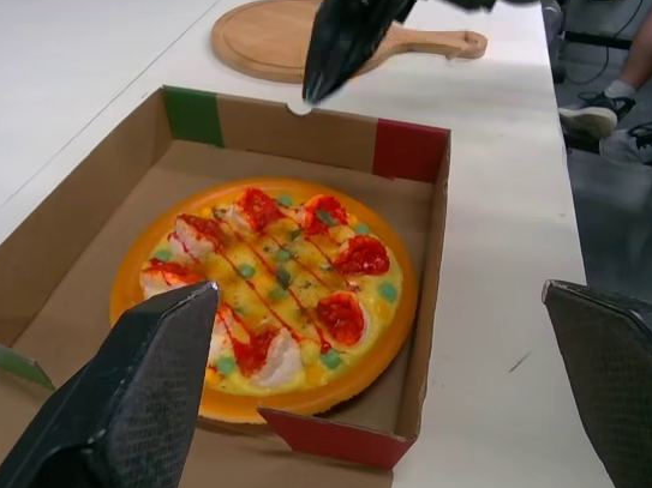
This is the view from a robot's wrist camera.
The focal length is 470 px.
Please tell me the depth of the point at <76, 379> as seen from the camera. Answer: ~0.066 meters
Give me the direct distance from the point at <263, 440> to the point at <76, 379>. Answer: ~0.172 meters
From the camera's point of view, which is nearer: the point at <543, 49> or the point at <422, 461>? Answer: the point at <422, 461>
